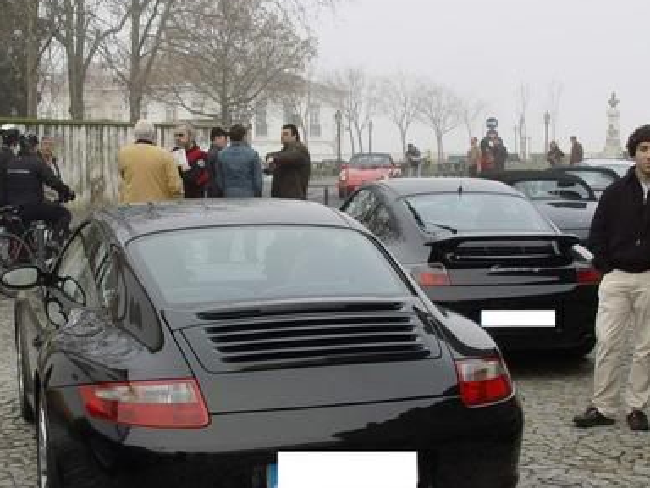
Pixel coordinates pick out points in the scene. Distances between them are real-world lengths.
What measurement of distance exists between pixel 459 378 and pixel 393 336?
0.98 feet

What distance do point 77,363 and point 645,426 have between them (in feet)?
11.8

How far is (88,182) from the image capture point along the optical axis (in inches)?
1121

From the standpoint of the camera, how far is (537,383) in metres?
8.29

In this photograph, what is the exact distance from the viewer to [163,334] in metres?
4.51

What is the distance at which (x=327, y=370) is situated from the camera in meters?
4.32

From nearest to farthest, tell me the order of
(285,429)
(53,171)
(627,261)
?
1. (285,429)
2. (627,261)
3. (53,171)

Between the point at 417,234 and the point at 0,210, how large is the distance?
21.2 ft

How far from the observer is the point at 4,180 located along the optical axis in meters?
13.6

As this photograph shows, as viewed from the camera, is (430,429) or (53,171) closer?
(430,429)

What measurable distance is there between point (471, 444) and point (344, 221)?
1659 millimetres

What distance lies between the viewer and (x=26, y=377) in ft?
21.5

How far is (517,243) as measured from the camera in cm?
839

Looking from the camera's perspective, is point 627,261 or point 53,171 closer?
point 627,261

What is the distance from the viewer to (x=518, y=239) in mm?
8430

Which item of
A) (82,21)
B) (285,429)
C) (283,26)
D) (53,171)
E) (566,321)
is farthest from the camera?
(283,26)

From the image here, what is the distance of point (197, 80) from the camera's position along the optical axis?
2274 inches

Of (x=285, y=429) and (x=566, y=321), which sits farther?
(x=566, y=321)

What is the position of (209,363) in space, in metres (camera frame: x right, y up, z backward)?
(-0.41, -0.42, -4.32)

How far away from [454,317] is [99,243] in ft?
5.57

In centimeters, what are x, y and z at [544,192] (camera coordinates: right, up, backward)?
(259, 61, -1451)

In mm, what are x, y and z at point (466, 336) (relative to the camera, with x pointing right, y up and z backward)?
(558, -364, -4832)

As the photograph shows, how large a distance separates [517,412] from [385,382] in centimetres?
60
